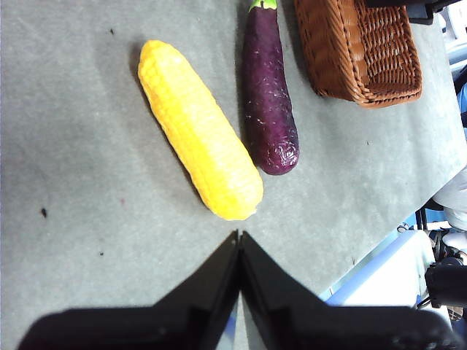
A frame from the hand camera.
> up or down in the picture so the gripper points at the eggplant at <270, 124>
up
> What is the depth value of the basket at <360, 51> in cm? Round it. Number only.
43
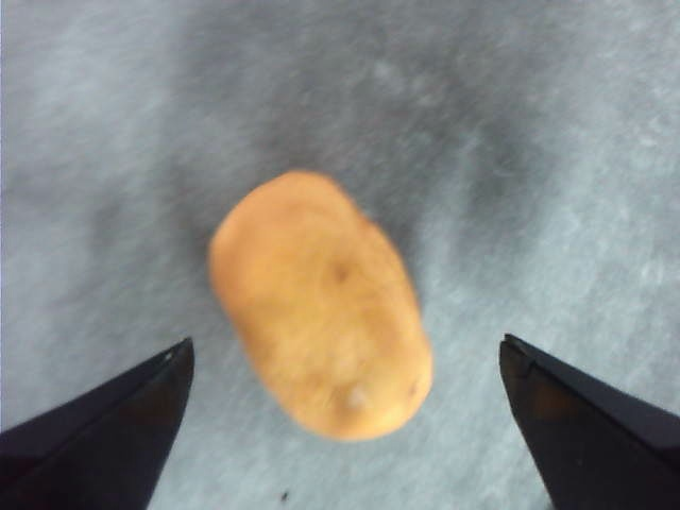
> up or down in the picture so the gripper points at the potato at <310, 282>
up
> What is the depth value of the potato at <310, 282> in cm? Round it. Number only.
14
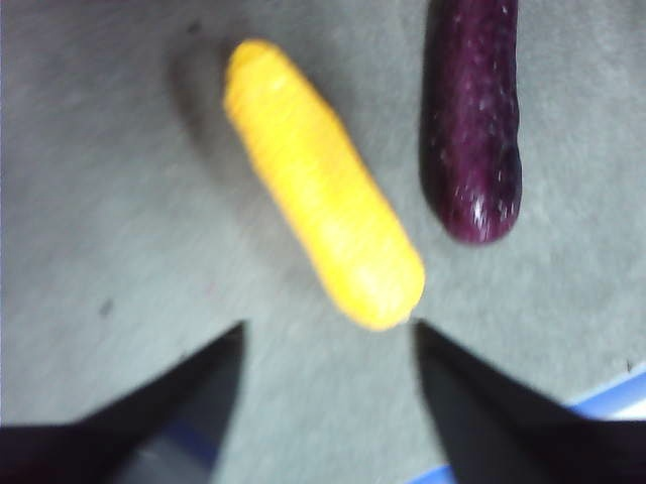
> up or down in the picture so the gripper points at the purple eggplant at <469, 160>
up
> What is the depth value of the purple eggplant at <469, 160> in cm? Round it. Number only.
21
